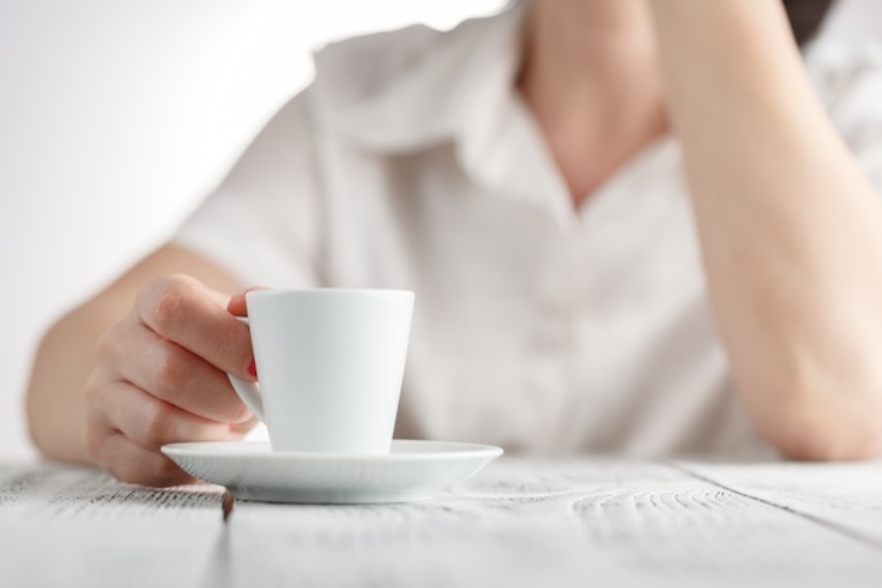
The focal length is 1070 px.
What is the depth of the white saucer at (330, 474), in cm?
47.6
